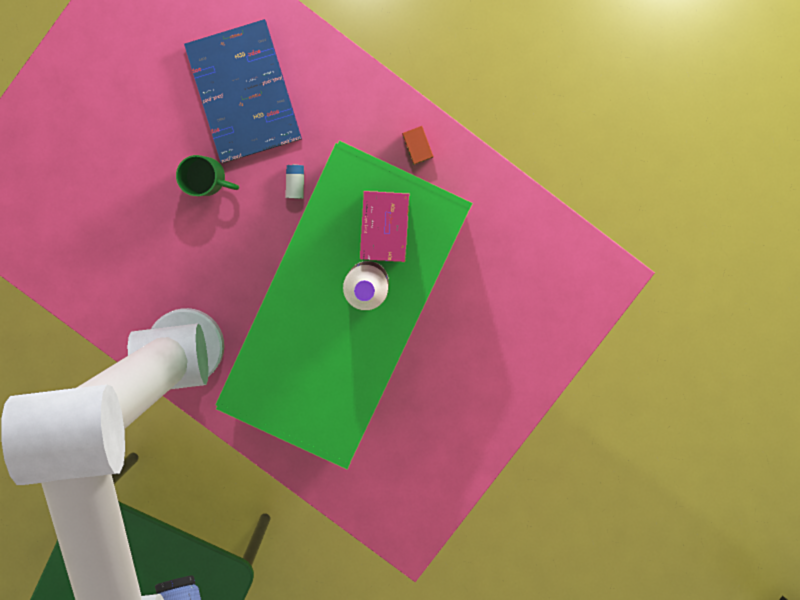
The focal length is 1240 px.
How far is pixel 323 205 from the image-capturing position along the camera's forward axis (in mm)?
1998

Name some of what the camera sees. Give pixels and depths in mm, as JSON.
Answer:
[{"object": "jar", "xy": [179, 589], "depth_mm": 1989}, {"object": "mug", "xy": [201, 176], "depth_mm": 2304}]

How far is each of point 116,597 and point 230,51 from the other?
3.509 feet

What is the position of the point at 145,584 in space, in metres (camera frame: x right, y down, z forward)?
(-0.575, 0.643, 2.804)

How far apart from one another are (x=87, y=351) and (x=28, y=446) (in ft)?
6.021

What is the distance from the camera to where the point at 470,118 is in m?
3.172

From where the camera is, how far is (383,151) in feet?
7.560

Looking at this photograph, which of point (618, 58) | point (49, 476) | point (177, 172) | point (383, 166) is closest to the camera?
point (49, 476)

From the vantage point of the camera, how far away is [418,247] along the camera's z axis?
2003 mm

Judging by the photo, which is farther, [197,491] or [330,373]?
[197,491]

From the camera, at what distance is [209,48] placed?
2264 mm

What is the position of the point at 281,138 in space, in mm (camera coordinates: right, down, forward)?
(-218, -296, 2277)

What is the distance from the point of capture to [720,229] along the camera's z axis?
10.487 ft

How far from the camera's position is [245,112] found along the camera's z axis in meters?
2.273

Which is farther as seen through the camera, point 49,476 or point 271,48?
point 271,48

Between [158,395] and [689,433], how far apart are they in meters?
1.788

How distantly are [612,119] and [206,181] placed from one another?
127.5 centimetres

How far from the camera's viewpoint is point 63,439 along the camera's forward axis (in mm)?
1428
